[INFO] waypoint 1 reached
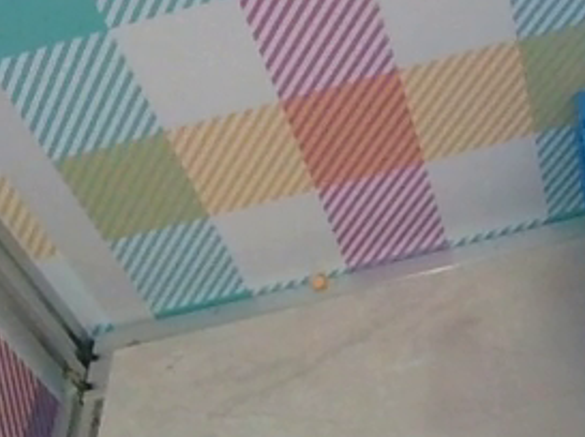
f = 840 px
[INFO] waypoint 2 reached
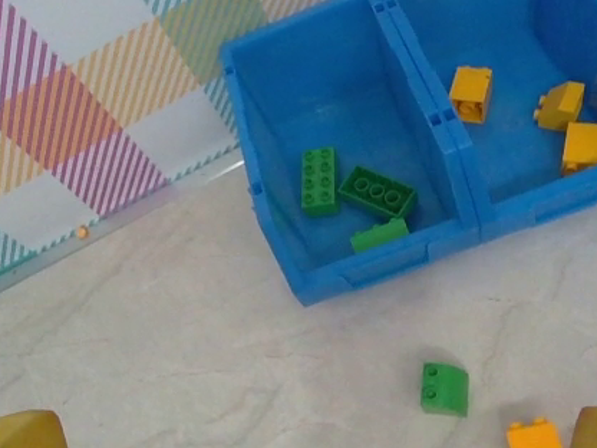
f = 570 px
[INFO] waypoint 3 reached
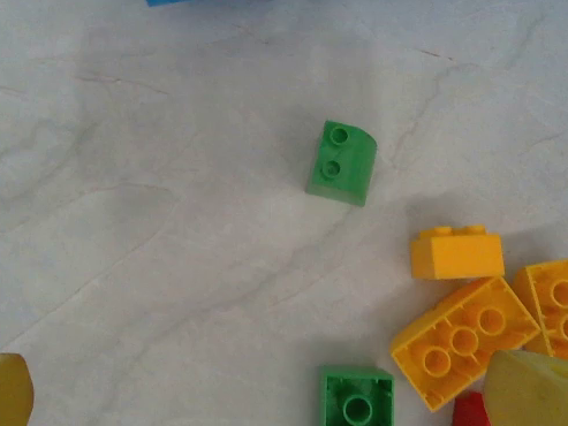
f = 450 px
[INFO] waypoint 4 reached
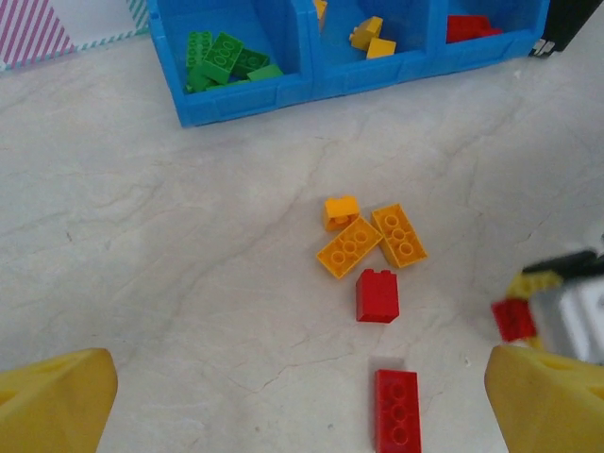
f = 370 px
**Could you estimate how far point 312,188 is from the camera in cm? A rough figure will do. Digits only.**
41

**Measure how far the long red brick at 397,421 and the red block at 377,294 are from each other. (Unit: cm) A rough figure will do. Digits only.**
10

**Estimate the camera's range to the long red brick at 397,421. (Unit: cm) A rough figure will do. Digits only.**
29

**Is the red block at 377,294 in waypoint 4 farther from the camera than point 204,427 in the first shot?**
no

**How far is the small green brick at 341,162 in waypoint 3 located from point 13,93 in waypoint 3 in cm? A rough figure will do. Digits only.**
18

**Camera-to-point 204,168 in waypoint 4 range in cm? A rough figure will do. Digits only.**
42

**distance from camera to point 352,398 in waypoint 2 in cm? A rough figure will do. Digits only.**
44

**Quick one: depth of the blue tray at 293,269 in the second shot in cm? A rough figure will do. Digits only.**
43

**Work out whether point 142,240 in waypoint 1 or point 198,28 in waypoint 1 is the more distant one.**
point 142,240 in waypoint 1

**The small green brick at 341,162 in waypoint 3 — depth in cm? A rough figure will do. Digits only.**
21

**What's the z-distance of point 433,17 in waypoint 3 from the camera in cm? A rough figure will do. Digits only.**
26

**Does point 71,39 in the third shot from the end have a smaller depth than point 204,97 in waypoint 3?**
no

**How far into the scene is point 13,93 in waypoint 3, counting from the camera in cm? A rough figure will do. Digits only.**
24

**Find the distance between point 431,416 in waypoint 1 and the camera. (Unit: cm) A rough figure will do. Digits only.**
58

